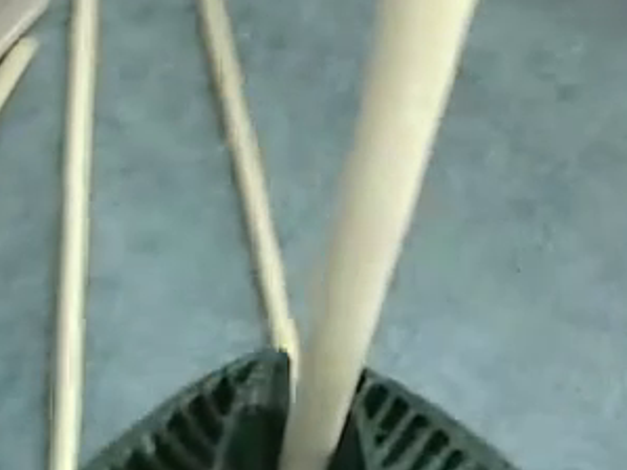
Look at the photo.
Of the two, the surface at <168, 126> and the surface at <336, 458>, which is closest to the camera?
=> surface at <336, 458>
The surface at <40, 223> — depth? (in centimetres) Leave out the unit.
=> 28
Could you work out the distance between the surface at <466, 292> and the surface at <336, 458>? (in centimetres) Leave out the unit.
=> 21
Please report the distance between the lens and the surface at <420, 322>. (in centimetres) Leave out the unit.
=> 31
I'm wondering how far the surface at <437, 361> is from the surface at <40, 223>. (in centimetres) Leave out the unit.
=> 13
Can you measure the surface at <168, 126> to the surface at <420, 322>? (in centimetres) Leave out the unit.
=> 10
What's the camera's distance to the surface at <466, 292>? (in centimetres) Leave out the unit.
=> 32
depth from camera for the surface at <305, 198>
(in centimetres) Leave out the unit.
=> 31
